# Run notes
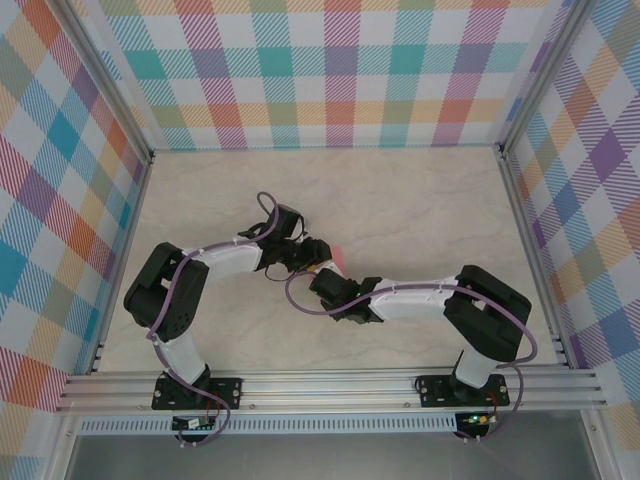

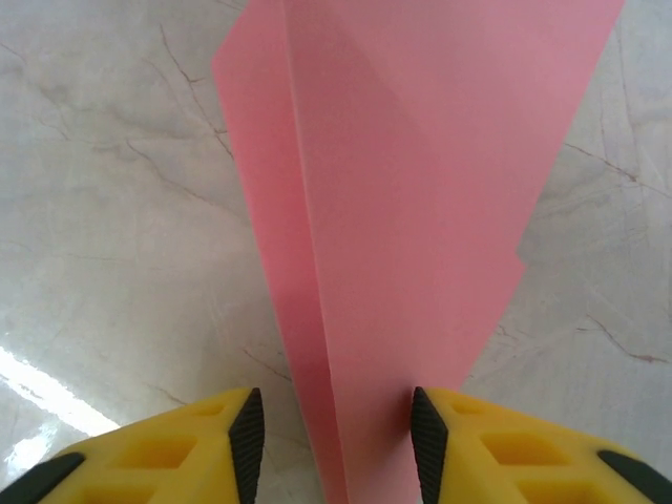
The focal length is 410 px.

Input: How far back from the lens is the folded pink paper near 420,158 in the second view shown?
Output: 111 mm
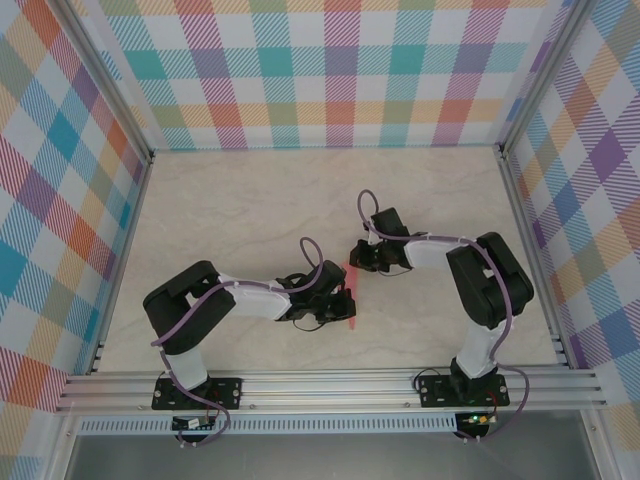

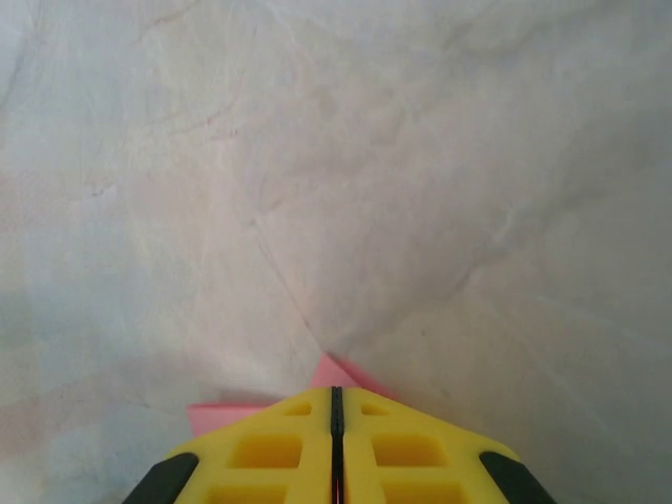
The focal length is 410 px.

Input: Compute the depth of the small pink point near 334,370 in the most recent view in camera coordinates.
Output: 99 mm
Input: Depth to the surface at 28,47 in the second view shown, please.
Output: 99 mm
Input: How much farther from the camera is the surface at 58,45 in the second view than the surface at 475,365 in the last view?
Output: 21 mm
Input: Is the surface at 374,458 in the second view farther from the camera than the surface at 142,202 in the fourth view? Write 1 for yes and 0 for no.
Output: 0
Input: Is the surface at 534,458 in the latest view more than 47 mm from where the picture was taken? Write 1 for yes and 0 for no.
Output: 1
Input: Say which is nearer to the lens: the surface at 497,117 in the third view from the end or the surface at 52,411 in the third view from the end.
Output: the surface at 52,411 in the third view from the end
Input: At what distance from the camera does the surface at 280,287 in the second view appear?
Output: 105 mm
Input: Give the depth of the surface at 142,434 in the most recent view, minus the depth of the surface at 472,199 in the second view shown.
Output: 44 mm
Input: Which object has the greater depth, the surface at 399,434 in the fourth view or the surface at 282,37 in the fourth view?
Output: the surface at 282,37 in the fourth view
